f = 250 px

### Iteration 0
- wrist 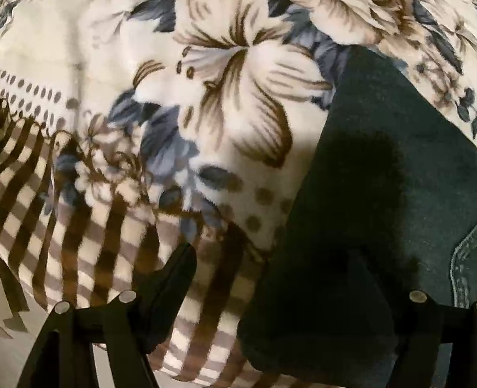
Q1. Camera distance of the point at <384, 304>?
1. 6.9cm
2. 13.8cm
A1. 1. 6.9cm


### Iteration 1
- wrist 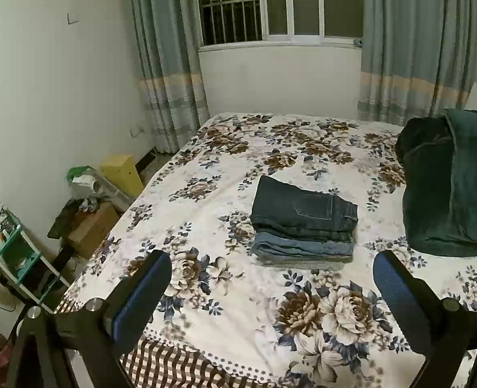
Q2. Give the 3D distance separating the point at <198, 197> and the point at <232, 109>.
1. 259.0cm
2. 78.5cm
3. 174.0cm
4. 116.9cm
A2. 4. 116.9cm

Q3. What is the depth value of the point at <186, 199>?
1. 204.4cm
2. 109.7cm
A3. 2. 109.7cm

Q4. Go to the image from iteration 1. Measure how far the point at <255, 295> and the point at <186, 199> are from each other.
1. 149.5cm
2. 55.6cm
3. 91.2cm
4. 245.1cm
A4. 2. 55.6cm

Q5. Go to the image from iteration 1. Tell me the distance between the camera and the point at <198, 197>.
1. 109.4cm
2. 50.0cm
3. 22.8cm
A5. 1. 109.4cm

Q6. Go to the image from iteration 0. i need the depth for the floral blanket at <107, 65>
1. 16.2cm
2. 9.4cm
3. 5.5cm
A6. 1. 16.2cm

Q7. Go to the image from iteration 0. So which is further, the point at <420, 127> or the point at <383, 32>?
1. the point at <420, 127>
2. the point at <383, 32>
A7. 2. the point at <383, 32>

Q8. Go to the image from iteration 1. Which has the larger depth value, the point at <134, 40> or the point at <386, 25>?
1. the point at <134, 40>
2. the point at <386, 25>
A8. 1. the point at <134, 40>

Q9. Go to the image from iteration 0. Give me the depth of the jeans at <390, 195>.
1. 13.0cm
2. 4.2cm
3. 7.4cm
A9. 1. 13.0cm

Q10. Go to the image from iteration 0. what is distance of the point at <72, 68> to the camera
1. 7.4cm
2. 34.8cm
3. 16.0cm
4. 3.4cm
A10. 3. 16.0cm

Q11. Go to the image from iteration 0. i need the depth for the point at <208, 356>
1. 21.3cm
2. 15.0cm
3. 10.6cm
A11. 2. 15.0cm

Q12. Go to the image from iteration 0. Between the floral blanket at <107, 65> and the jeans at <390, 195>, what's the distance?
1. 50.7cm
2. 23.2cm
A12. 2. 23.2cm

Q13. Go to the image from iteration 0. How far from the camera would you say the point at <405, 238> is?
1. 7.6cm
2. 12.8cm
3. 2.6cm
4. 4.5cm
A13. 2. 12.8cm

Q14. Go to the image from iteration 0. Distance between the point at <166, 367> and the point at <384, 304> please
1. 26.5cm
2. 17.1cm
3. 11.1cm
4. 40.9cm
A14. 2. 17.1cm

